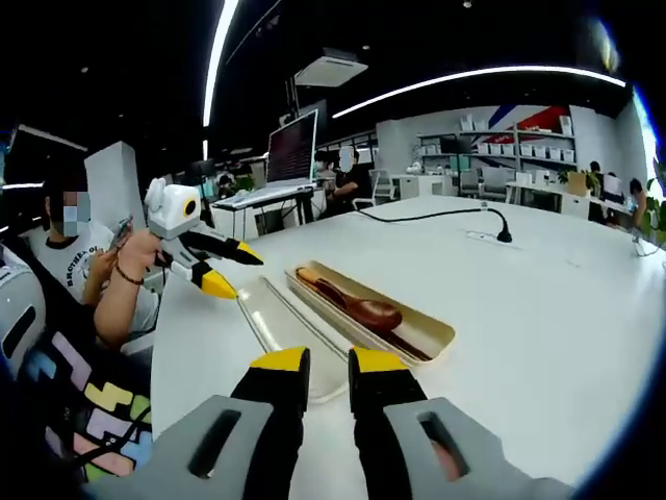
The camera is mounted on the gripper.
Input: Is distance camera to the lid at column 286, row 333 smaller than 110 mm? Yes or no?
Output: no
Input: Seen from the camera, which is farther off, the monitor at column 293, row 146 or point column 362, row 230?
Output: I'd go with the monitor at column 293, row 146.
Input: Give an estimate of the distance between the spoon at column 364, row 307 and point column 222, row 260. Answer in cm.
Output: Just about 37.0 cm.
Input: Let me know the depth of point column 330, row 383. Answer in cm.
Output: The depth is 14.6 cm.
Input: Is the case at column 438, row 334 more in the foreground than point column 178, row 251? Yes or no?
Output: yes
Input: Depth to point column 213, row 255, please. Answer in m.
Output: The camera is 0.315 m from point column 213, row 255.
